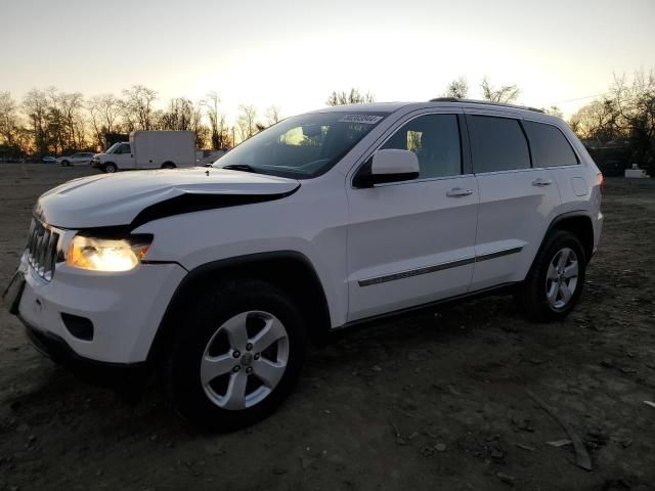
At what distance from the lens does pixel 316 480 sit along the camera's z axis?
229 centimetres

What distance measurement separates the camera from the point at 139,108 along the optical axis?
76375mm

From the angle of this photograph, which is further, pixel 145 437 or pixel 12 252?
pixel 12 252

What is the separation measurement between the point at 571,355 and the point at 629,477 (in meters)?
1.47

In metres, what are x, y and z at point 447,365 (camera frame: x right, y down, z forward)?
(0.88, 0.88, 3.53)

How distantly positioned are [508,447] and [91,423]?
89.9 inches

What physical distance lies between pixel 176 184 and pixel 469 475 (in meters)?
2.05

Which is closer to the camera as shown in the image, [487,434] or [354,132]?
[487,434]

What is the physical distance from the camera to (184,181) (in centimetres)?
261

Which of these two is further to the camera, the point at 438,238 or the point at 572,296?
the point at 572,296

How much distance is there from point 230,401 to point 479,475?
4.25 feet

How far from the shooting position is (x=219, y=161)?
382 cm

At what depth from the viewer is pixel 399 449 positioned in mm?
2525

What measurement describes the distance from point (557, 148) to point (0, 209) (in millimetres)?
13472

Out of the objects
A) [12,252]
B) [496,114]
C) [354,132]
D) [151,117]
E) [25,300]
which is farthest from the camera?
[151,117]

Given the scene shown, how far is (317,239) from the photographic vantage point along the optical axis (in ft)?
9.00

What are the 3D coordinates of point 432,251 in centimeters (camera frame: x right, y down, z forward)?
(72, 4, 332)

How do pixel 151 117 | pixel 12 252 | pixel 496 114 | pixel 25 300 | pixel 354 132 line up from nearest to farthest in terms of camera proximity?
pixel 25 300
pixel 354 132
pixel 496 114
pixel 12 252
pixel 151 117

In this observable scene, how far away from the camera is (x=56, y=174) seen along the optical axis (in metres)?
33.8

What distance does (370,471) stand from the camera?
236 cm

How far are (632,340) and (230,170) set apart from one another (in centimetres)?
352

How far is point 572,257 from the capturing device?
4.46 metres

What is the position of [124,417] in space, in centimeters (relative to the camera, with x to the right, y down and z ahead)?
(-117, 99, 278)
